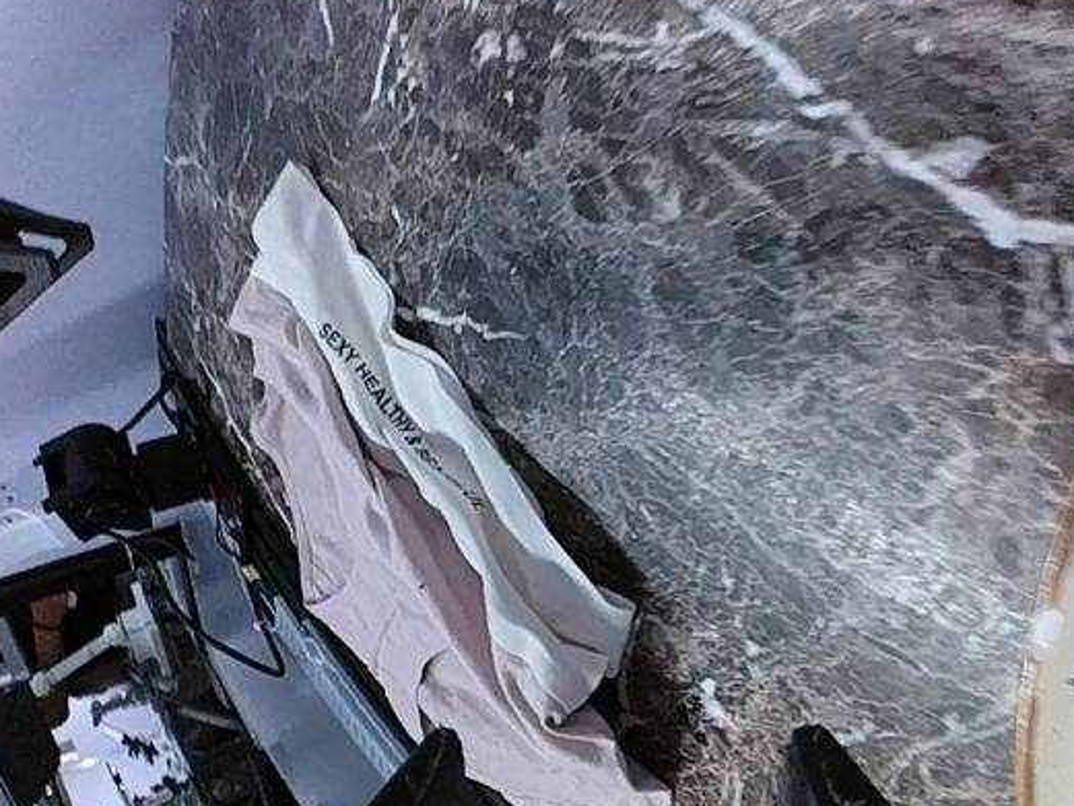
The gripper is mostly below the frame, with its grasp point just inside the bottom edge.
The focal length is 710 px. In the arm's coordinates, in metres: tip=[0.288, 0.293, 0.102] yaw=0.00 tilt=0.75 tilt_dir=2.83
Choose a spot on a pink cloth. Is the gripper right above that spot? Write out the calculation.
Pink cloth: pixel (378, 526)
Where the gripper would land: (877, 584)
Offset right in the picture ~ -0.206 m
Offset up in the picture ~ -0.032 m (measured parallel to the ground, though from here the point appears above the landing spot)
Picture right, in the arm's axes = (cos(yaw), sin(yaw)) = (cos(0.00), sin(0.00)) = (1.000, 0.000)
Picture up, in the arm's axes = (-sin(yaw), cos(yaw)) = (0.000, 1.000)
Move = offset right * picture right + offset up * picture up = -0.206 * (1.000, 0.000) + (-0.032) * (0.000, 1.000) = (-0.206, -0.032) m
New position = tip + move = (0.288, 0.293) + (-0.206, -0.032) = (0.082, 0.261) m
Length of the move = sqrt((-0.206)**2 + (-0.032)**2) = 0.208 m
Lined up (within 0.02 m)? 0.208 >= 0.02, so no
